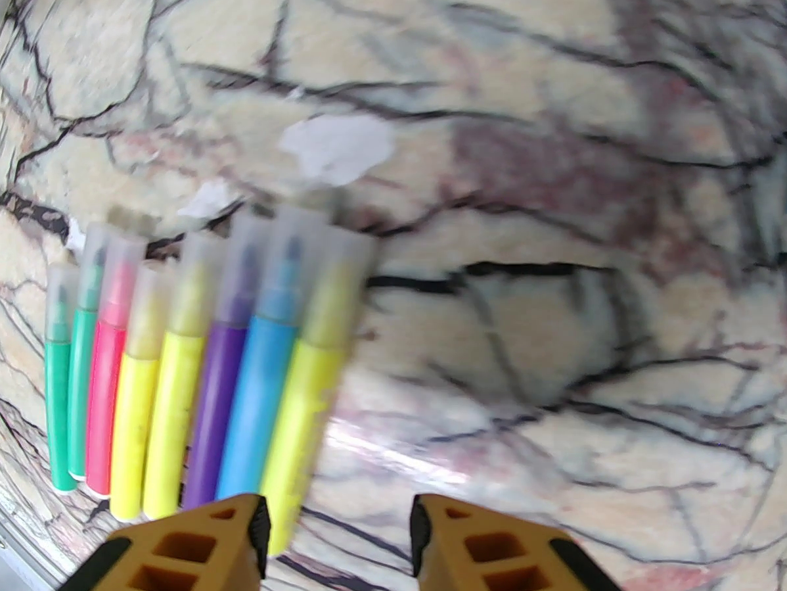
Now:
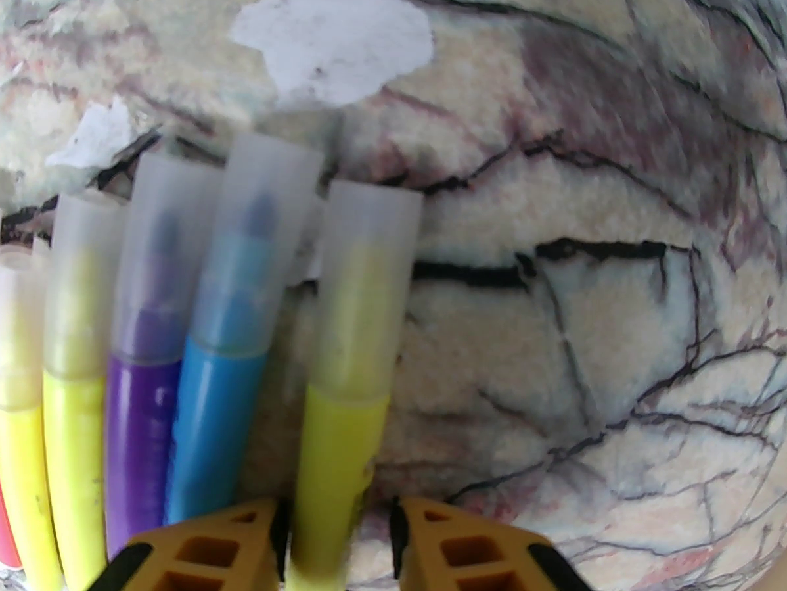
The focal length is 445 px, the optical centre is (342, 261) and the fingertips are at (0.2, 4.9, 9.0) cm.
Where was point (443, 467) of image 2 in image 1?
[410, 418]
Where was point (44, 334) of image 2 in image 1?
[170, 310]
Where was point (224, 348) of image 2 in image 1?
[272, 318]
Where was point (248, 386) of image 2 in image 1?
[284, 343]
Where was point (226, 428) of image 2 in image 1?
[270, 368]
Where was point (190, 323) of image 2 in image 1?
[255, 304]
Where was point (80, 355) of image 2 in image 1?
[192, 321]
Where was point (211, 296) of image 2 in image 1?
[266, 290]
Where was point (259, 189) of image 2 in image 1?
[293, 233]
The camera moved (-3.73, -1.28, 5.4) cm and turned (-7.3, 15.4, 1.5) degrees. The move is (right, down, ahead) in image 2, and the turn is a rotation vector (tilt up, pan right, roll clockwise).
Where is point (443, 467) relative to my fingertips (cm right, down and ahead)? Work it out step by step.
In image 1: (410, 418)
Lens distortion: small
With the camera's turn undone = (410, 418) rotated by (7.3, -15.4, -1.5) degrees = (292, 356)
Shift in x = 292 - 443 = -151 px
Pixels from centre = 292 - 342 = -50 px
Depth = (focal length * move right - pixels from centre * move ahead) / shift = (445 * (-3.73) - (-50) * 5.4) / (-151) = (-1659.85 - (-270)) / (-151) = -1389.85 / (-151) = 9.2 cm
Right of the camera ≈ 2.3 cm
Down from the camera ≈ 4.8 cm
Offset = (right, down, depth) - fingertips = (2.3, 4.8, 9.2) - (0.2, 4.9, 9.0) = (2.1, -0.1, 0.2) cm
Between the fingers? maybe
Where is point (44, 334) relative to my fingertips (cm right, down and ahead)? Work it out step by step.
In image 1: (170, 310)
Lens distortion: too large to triangulate
Estimated depth ≈ 7.1 cm
Right of the camera ≈ -5.9 cm
Down from the camera ≈ 1.4 cm
Offset = (right, down, depth) - fingertips = (-5.9, 1.4, 7.1) - (0.2, 4.9, 9.0) = (-6.1, -3.5, -1.9) cm
Between the fingers? no
